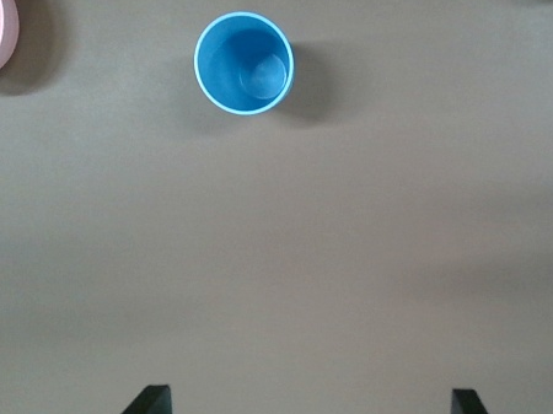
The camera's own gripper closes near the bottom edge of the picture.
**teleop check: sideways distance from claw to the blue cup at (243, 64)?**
87 millimeters to the left.

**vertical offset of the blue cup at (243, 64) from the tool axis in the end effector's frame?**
183 millimeters up.

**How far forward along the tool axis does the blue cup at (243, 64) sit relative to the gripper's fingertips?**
325 millimeters.

